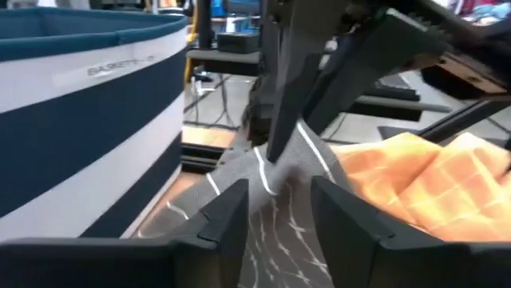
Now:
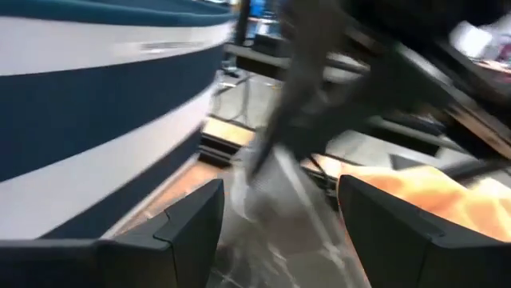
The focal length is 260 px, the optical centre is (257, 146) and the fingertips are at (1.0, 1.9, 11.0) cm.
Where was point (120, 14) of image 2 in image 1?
[57, 43]
